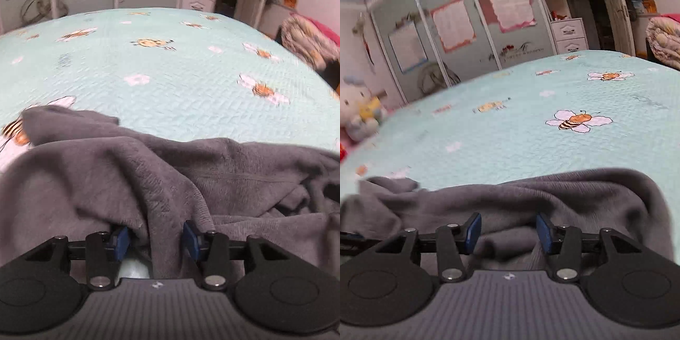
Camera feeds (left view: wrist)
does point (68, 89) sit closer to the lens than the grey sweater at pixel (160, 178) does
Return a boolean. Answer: False
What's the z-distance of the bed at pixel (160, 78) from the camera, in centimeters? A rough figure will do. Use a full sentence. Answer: The bed at pixel (160, 78) appears at a camera distance of 38 centimeters.
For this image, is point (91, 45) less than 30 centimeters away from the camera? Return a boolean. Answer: False
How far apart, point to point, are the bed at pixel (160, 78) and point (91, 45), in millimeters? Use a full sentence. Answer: The distance from the bed at pixel (160, 78) to point (91, 45) is 316 millimeters.
